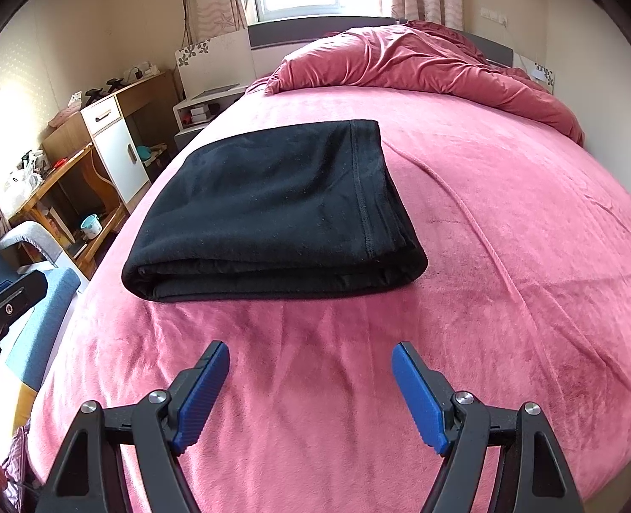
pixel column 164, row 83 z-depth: 1433 mm
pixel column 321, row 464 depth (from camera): 143 mm
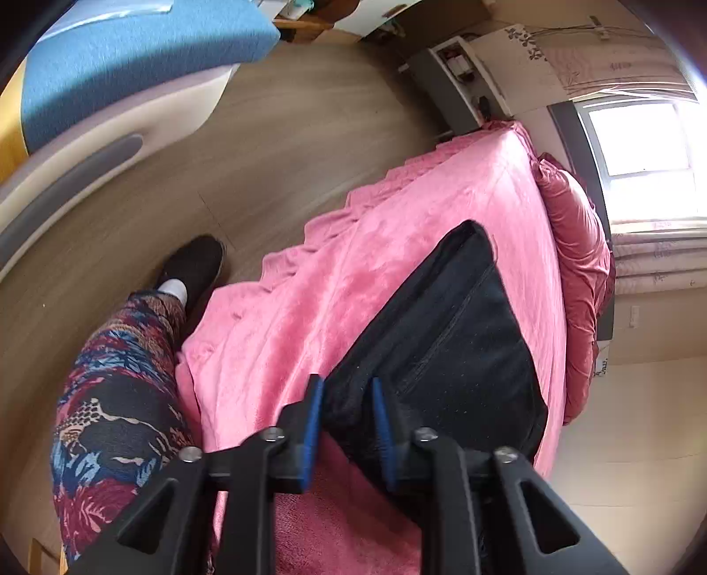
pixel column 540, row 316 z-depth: 446 mm
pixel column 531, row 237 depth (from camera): 472 mm
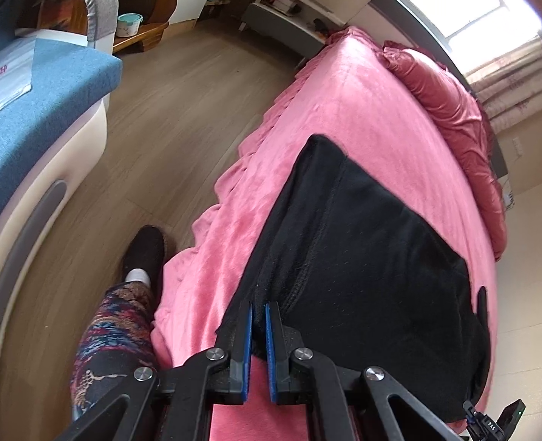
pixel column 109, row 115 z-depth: 575 mm
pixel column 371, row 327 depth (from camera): 170 mm
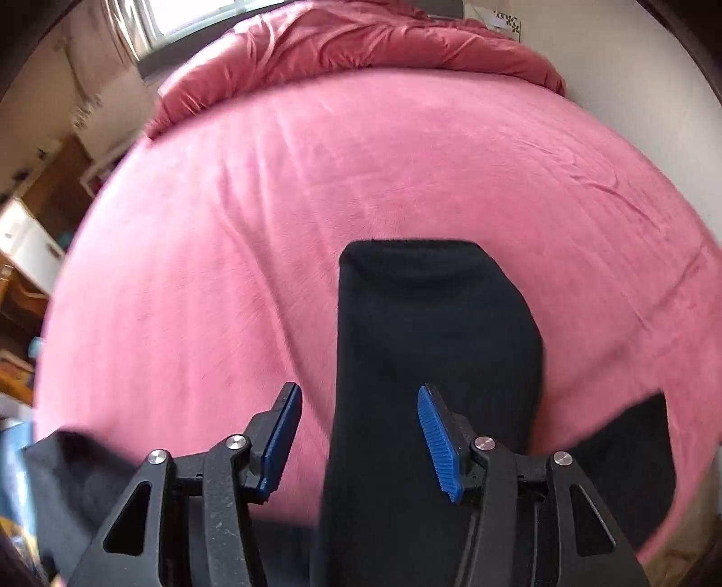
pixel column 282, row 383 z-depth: 187 mm
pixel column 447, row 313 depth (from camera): 193 mm
